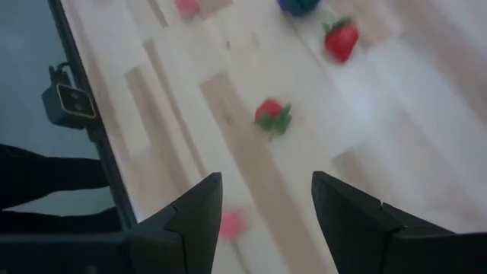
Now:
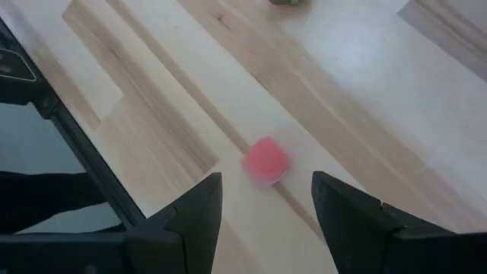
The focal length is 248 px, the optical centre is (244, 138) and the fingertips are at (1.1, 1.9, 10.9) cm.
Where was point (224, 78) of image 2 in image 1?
[218, 158]
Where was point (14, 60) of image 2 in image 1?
[84, 99]
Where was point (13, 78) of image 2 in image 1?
[80, 114]
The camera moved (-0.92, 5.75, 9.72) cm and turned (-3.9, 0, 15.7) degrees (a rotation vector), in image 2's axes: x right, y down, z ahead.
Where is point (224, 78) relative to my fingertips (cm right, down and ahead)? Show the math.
In image 1: (218, 158)
Lens distortion: small
With the camera's turn undone = (218, 158) rotated by (3.9, 0, -15.7) degrees = (222, 148)
Shift in y = 148 - 78 = 70 px
Pixels from centre = 148 - 138 = 10 px
Depth = (focal length * move down - pixels from centre * move ahead) / shift = (248 * 5.75 - 10 * 9.72) / 70 = (1426 - 97.2) / 70 = 1328.8 / 70 = 19.0 cm
Right of the camera = (x - centre x) * depth / focal length = (224 - 244) * 19.0 / 248 = -1.5 cm
Down from the camera = (y - centre y) * depth / focal length = (78 - 138) * 19.0 / 248 = -4.6 cm
Offset = (right, down, depth) - fingertips = (-1.5, -4.6, 19.0) - (1.1, 1.9, 10.9) = (-2.6, -6.5, 8.1) cm
Between the fingers? no
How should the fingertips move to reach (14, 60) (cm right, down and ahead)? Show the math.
In image 1: (84, 99)
Lens distortion: small
With the camera's turn undone = (84, 99) rotated by (3.9, 0, -15.7) degrees = (76, 127)
Shift in y = 127 - 60 = 67 px
Pixels from centre = 127 - 138 = -11 px
Depth = (focal length * move down - pixels from centre * move ahead) / shift = (248 * 5.75 - (-11) * 9.72) / 67 = (1426 - (-106.92)) / 67 = 1532.92 / 67 = 22.9 cm
Right of the camera ≈ -21.5 cm
Down from the camera ≈ -7.3 cm
Offset = (right, down, depth) - fingertips = (-21.5, -7.3, 22.9) - (1.1, 1.9, 10.9) = (-22.6, -9.2, 12.0) cm
Between the fingers? no
